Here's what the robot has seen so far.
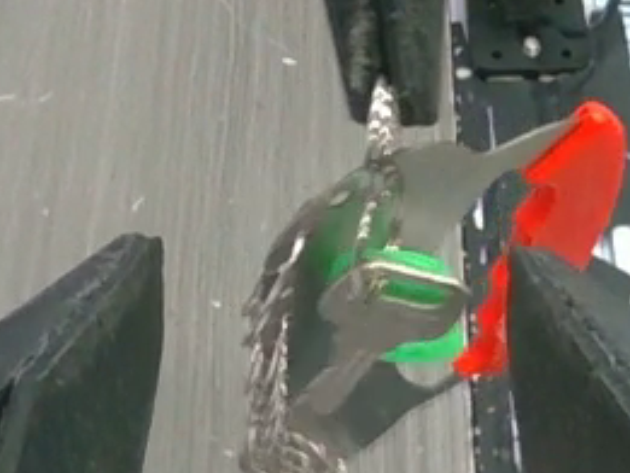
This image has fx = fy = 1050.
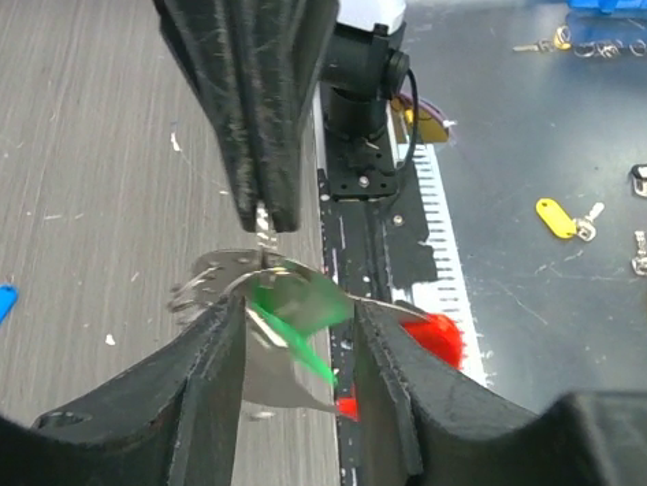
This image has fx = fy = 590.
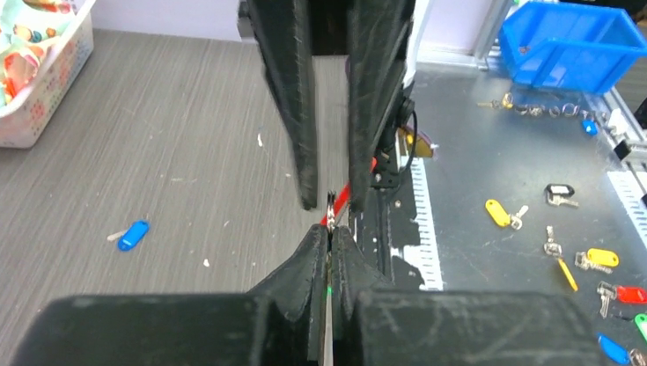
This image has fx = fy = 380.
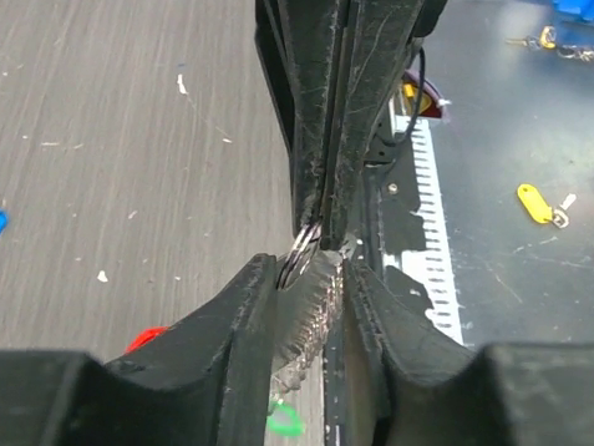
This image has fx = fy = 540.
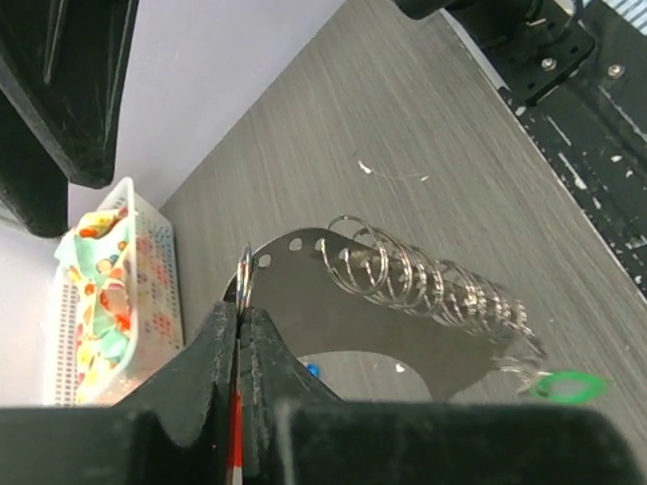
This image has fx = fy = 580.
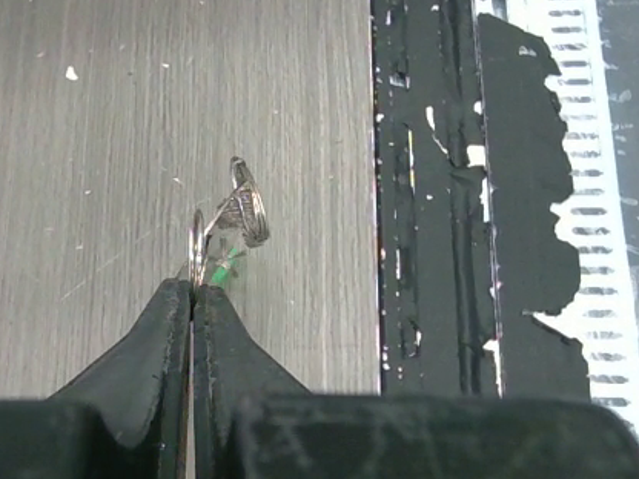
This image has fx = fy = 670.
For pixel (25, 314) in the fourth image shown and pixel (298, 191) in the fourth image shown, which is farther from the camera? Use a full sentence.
Of the pair pixel (25, 314) in the fourth image shown and pixel (298, 191) in the fourth image shown, the one farther out is pixel (25, 314) in the fourth image shown.
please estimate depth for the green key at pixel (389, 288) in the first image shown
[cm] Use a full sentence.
The green key at pixel (389, 288) in the first image shown has a depth from the camera of 16.8cm.
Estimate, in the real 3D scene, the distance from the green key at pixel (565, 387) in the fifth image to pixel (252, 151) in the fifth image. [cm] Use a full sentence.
The vector from the green key at pixel (565, 387) in the fifth image to pixel (252, 151) in the fifth image has a length of 55.0cm.
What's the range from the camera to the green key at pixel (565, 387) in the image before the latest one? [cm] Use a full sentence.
Relative to the camera, the green key at pixel (565, 387) in the image before the latest one sits at a depth of 41.3cm.
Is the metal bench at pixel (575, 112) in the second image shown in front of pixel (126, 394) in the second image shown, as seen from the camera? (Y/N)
N
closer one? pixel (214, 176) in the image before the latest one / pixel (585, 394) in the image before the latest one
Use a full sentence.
Comparing how far pixel (214, 176) in the image before the latest one and pixel (585, 394) in the image before the latest one are from the camera, the nearer is pixel (585, 394) in the image before the latest one.
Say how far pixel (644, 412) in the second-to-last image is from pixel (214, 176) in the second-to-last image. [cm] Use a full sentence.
Measured in 3D, the distance from pixel (644, 412) in the second-to-last image to pixel (214, 176) in the second-to-last image is 66.9cm.
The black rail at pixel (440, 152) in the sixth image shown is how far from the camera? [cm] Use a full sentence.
The camera's distance to the black rail at pixel (440, 152) in the sixth image shown comes out to 39.5cm.
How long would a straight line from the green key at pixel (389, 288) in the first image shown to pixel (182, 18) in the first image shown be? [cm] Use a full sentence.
The distance from the green key at pixel (389, 288) in the first image shown to pixel (182, 18) in the first image shown is 50.0cm.
